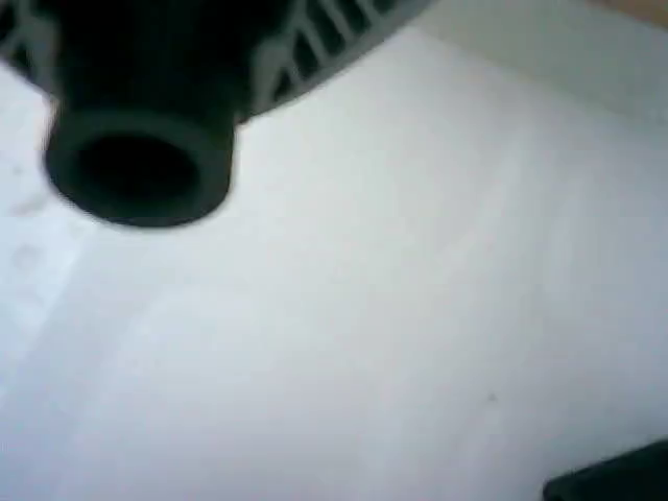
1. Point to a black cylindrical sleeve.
[136, 167]
